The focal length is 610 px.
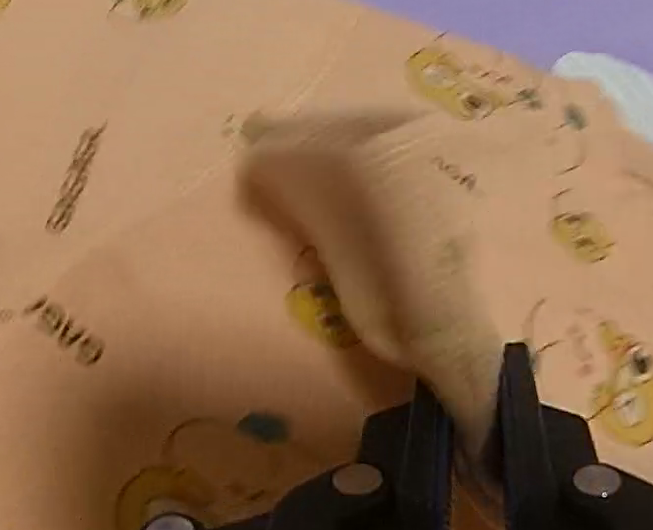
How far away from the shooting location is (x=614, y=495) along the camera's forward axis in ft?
0.23

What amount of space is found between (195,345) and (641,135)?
0.19 m

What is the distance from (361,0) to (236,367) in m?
0.15

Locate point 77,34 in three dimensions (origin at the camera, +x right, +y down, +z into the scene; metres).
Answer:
(-0.084, -0.070, 0.175)

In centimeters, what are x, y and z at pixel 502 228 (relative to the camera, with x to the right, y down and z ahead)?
(5.1, -1.0, 17.0)

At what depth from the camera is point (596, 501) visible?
0.230 feet

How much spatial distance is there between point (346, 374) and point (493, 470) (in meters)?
0.05

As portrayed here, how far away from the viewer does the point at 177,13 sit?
0.19 metres

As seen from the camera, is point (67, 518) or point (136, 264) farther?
point (136, 264)

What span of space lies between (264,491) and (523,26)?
0.21 meters

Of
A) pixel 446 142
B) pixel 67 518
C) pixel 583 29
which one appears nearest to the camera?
pixel 67 518

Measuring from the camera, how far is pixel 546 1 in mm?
243

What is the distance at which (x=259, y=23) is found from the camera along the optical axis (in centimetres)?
19.1

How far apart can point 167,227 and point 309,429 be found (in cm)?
5.8

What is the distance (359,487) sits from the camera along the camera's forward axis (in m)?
0.08

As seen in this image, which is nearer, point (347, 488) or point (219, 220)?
point (347, 488)

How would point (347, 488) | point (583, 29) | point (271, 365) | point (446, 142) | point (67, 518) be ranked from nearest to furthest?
point (347, 488)
point (67, 518)
point (271, 365)
point (446, 142)
point (583, 29)

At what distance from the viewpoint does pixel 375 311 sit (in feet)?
0.39

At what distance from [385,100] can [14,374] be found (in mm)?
133

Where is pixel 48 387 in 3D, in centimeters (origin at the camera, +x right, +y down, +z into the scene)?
(-6.0, 2.6, 11.7)

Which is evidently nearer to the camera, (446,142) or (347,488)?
(347,488)

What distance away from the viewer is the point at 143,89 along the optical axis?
16.7 centimetres

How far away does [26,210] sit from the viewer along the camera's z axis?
137 mm
